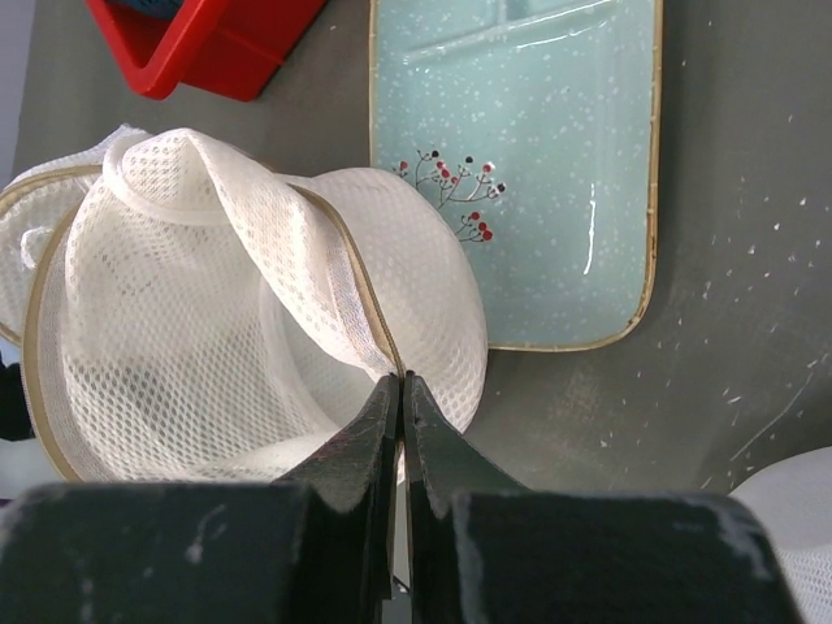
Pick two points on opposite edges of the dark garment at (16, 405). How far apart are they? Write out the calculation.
Physical size ≈ 5.5 cm
Edges: (16, 364), (16, 440)
Size in the image = 440 − 364 = 76 px
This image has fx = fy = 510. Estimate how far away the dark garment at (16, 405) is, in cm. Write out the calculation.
Depth = focal length × physical size ÷ size in the image = 510 × 5.5 ÷ 76 = 36.9 cm
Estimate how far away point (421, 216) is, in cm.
21.6
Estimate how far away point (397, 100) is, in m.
0.261
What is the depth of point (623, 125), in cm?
20.6
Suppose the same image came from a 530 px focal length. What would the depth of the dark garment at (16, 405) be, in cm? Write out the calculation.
Depth = focal length × physical size ÷ size in the image = 530 × 5.5 ÷ 76 = 38.4 cm
